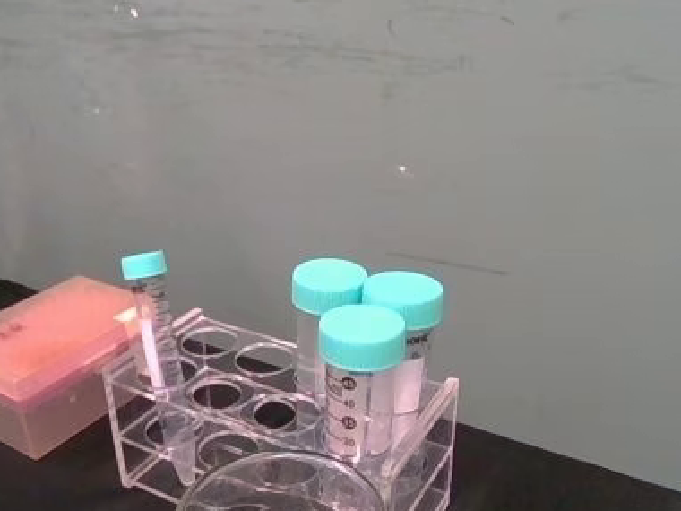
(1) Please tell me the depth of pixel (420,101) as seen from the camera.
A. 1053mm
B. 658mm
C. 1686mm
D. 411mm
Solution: B.
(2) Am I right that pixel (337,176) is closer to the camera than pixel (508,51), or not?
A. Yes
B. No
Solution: B.
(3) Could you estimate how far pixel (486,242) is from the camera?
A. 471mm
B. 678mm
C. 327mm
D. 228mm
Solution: B.
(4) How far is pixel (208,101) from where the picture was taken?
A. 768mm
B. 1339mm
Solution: A.
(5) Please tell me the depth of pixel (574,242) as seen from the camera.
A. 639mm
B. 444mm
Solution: A.
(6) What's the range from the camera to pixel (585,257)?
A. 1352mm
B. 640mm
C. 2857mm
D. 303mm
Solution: B.
